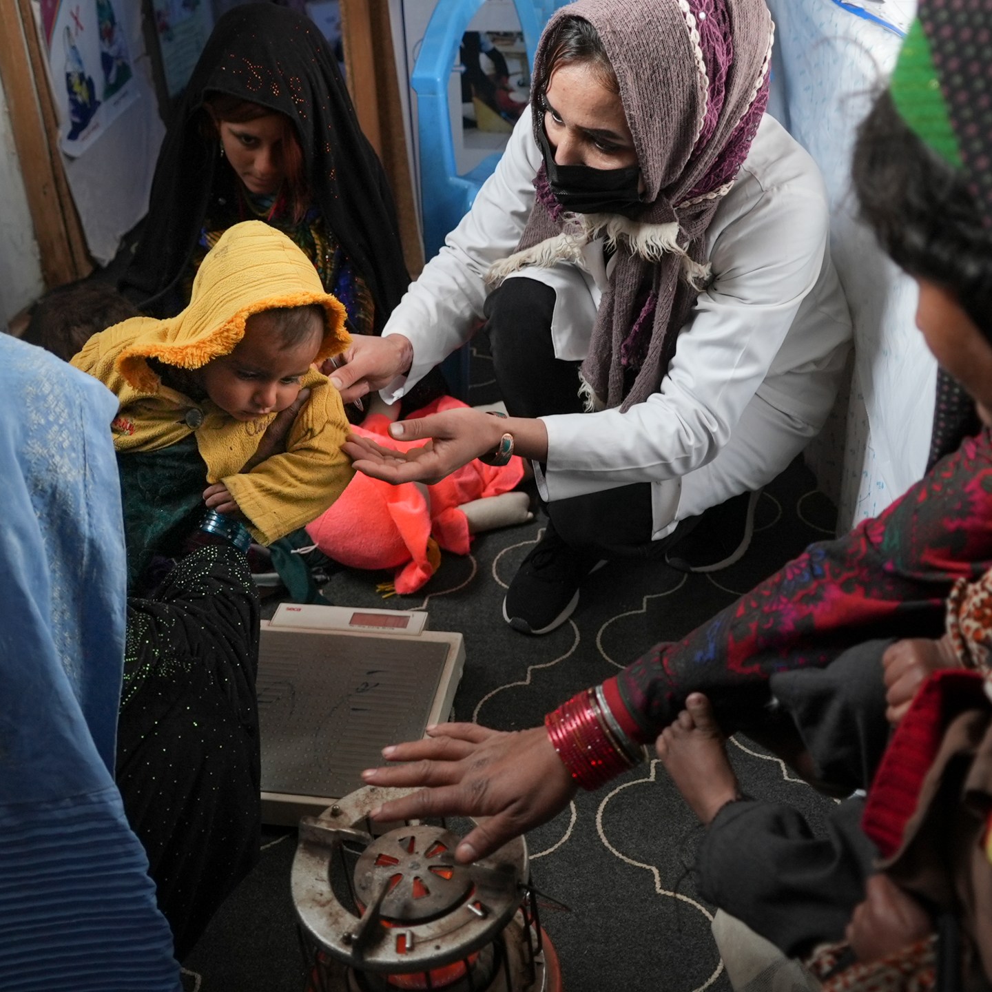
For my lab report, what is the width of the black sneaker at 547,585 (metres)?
0.100 metres
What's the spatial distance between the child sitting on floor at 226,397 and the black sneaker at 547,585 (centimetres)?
61.8 centimetres
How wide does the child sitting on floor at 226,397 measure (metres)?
0.335 metres
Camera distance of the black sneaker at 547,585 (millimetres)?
2193 millimetres
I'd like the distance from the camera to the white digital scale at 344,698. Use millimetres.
1965 millimetres
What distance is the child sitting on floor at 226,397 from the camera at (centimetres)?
179.0 centimetres
